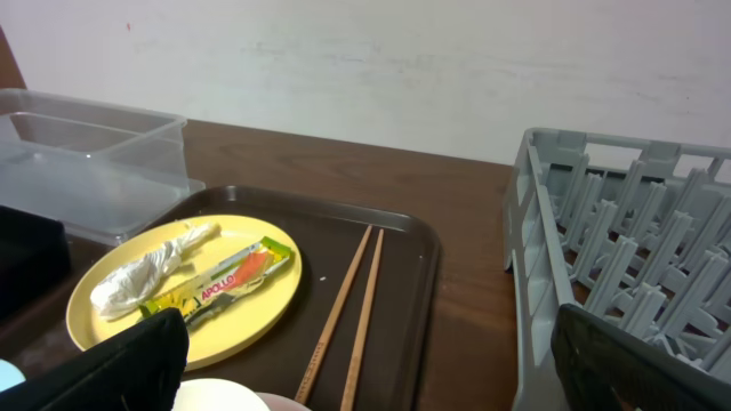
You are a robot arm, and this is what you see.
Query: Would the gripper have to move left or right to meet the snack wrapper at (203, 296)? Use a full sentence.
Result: To bring the tool in line with the snack wrapper at (203, 296), nudge it left.
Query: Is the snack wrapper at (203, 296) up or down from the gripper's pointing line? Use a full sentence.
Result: To aim directly at the snack wrapper at (203, 296), the end effector must shift, in its own frame, down.
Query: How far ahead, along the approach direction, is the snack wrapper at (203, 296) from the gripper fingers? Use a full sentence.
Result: The approach depth from the fingertips to the snack wrapper at (203, 296) is about 0.182 meters.
